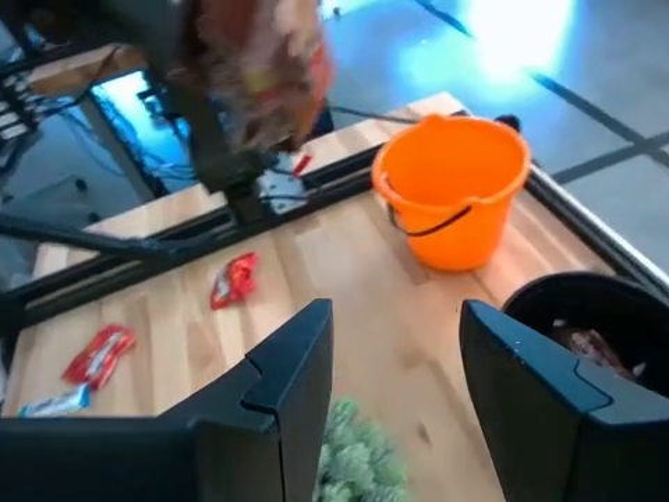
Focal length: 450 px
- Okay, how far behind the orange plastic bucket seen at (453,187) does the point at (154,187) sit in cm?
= 120.2
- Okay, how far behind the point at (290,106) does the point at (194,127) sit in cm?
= 43.1
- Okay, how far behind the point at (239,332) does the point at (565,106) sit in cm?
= 154.1
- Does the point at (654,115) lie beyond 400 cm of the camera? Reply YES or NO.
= NO.
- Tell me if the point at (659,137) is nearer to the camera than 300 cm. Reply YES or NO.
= YES.
